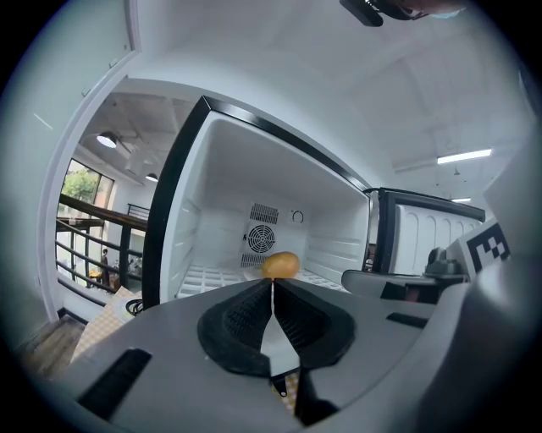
Would you mind estimating how wide the fan is? A rough figure will do.
=> 8 centimeters
Estimate depth: the fan. A rough figure will do.
=> 37 centimeters
